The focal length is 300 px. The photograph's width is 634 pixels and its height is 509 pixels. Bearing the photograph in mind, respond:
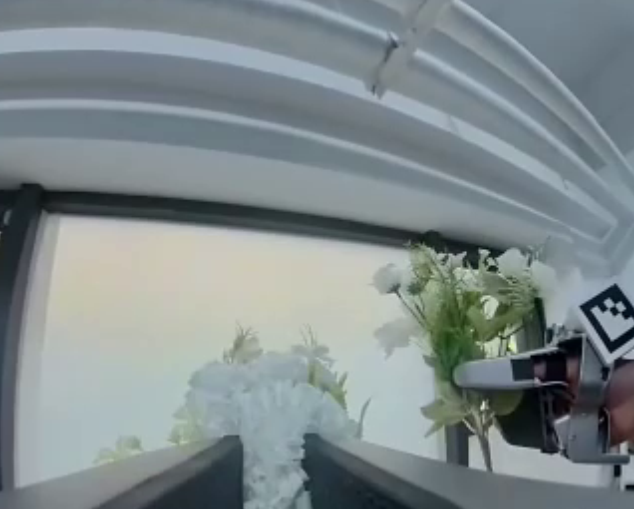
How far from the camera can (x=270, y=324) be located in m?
1.001

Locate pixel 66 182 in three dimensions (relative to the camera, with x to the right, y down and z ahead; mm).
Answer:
(-774, -253, 748)

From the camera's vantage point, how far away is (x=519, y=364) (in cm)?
24.1

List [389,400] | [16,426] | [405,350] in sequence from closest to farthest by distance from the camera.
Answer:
[16,426], [389,400], [405,350]

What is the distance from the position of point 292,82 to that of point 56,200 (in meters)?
0.846

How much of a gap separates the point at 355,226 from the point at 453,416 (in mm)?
997

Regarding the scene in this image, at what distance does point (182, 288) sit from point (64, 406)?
531 mm

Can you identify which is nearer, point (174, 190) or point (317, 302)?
point (174, 190)

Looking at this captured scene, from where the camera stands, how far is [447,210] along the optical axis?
3.959ft

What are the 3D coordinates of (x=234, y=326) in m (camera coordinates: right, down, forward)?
(-0.270, 0.237, 0.944)

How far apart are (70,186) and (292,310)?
0.871 m

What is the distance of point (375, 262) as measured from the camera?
1.303 metres

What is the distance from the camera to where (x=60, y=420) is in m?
0.601

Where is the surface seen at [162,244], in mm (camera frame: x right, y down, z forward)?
(-521, -43, 937)

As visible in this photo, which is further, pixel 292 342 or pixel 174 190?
pixel 292 342

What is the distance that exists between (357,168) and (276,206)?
1.022 ft

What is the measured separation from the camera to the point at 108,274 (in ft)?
2.702

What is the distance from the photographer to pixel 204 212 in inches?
38.78

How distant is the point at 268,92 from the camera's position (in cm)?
85.1

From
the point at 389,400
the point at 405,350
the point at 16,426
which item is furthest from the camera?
the point at 405,350

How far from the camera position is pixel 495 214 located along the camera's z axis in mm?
1264

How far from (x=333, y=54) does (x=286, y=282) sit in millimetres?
737

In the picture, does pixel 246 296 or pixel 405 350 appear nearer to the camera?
pixel 246 296
